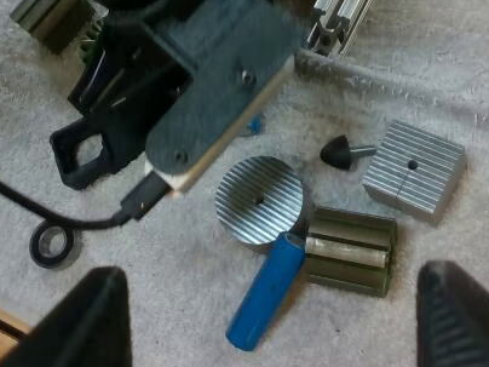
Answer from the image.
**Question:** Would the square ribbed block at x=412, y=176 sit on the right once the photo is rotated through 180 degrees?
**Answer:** No

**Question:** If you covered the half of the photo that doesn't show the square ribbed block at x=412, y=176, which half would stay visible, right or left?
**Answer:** Right

